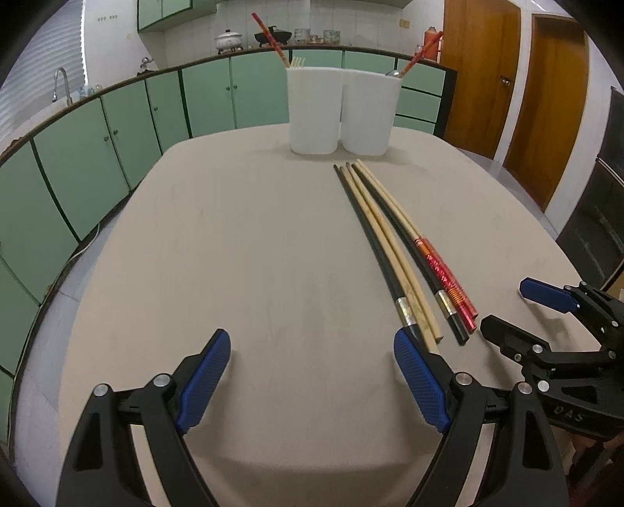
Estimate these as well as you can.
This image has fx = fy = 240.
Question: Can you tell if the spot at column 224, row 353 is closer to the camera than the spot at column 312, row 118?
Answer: Yes.

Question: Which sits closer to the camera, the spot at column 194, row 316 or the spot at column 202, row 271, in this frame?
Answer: The spot at column 194, row 316.

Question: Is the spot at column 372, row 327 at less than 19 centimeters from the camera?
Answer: Yes.

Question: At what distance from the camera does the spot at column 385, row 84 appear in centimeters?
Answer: 22.3 centimeters.

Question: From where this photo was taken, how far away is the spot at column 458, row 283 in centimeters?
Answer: 15.8 centimeters.

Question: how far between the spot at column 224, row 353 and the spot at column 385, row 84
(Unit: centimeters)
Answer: 31.9 centimeters.

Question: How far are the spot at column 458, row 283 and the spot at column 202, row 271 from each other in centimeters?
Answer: 19.3 centimeters.

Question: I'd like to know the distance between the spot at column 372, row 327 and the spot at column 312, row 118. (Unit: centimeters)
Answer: 25.5 centimeters.

